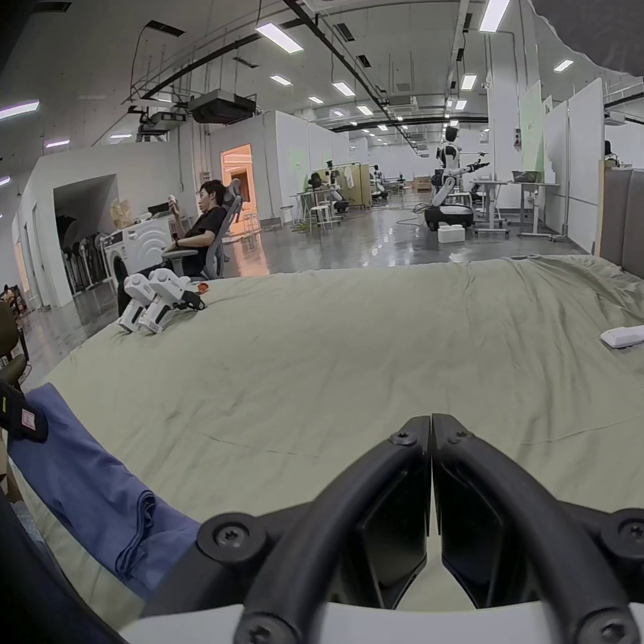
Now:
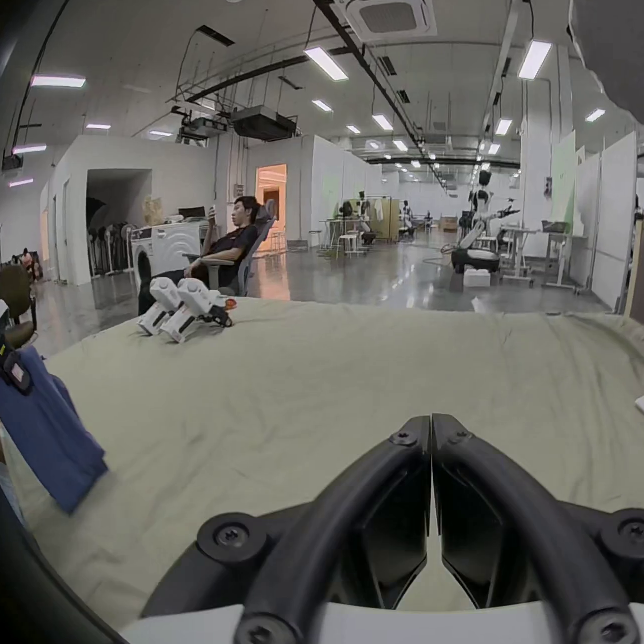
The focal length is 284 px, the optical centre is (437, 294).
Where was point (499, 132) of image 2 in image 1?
[464, 87]
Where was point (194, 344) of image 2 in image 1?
[171, 331]
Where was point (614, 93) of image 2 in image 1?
[568, 37]
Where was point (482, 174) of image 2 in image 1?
[449, 130]
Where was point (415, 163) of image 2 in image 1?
[382, 127]
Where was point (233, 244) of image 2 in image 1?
[201, 230]
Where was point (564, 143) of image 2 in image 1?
[530, 93]
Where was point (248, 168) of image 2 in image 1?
[212, 154]
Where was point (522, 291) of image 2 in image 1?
[498, 243]
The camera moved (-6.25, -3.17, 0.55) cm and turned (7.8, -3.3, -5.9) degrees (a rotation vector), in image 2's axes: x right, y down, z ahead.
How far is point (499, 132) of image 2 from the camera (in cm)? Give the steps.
Match in image 1: (464, 87)
Lens distortion: too large to triangulate
Depth by eye ≈ 620.5 cm
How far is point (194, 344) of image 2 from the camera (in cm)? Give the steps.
Match in image 1: (171, 331)
Lens distortion: too large to triangulate
Depth by eye ≈ 60.4 cm
